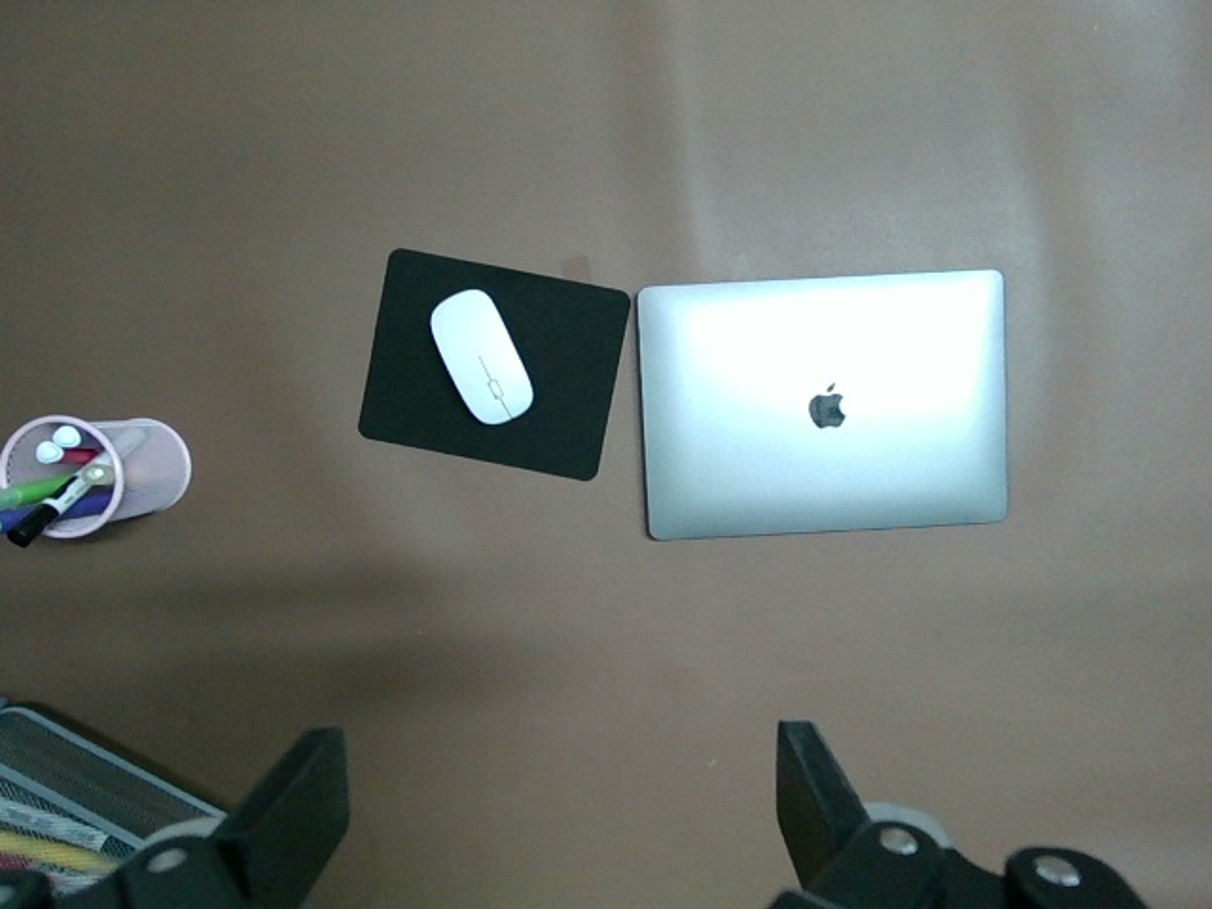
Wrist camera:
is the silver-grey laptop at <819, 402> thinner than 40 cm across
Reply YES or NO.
YES
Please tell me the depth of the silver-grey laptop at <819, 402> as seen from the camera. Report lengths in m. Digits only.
0.610
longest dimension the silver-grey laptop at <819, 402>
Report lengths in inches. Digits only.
11.9
